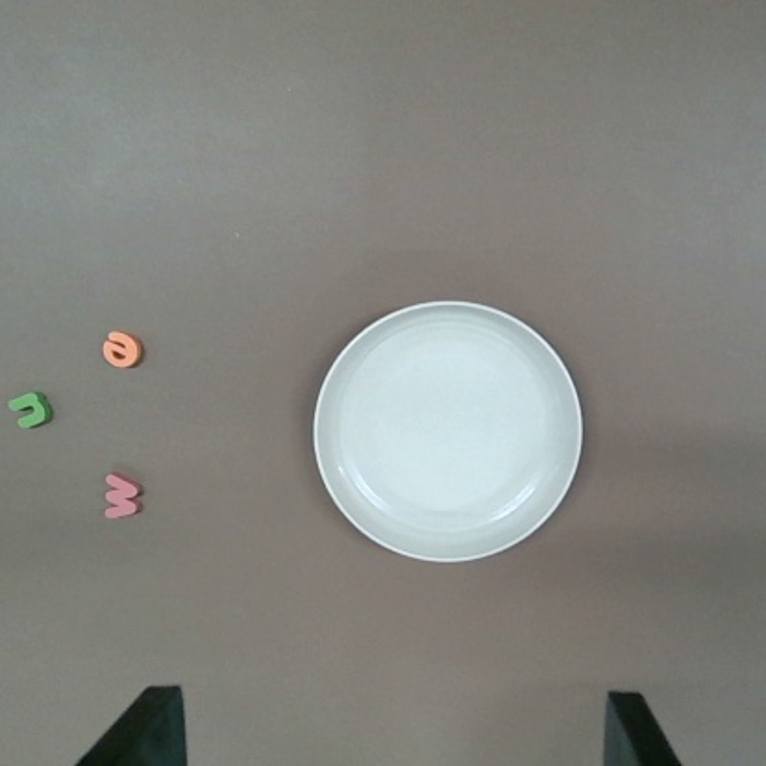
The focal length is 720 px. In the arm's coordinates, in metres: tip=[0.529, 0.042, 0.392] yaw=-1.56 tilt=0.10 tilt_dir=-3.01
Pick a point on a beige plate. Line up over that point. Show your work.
Beige plate: pixel (450, 430)
Going straight down, the gripper lands at: (422, 413)
Error right in the image ≈ 0.021 m
Error up in the image ≈ -0.013 m
Image right, in the arm's axes = (cos(yaw), sin(yaw)) = (cos(-1.56), sin(-1.56)) = (0.011, -1.000)
Image up, in the arm's axes = (-sin(yaw), cos(yaw)) = (1.000, 0.011)
Move = error right × image right + error up × image up = 0.021 × (0.011, -1.000) + (-0.013) × (1.000, 0.011) = (-0.013, -0.021) m
New position = tip + move = (0.529, 0.042) + (-0.013, -0.021) = (0.516, 0.021) m
Length of the move = √((-0.013)² + (-0.021)²) = 0.025 m
Already lined up (within 0.02 m)? 0.025 ≥ 0.02, so no
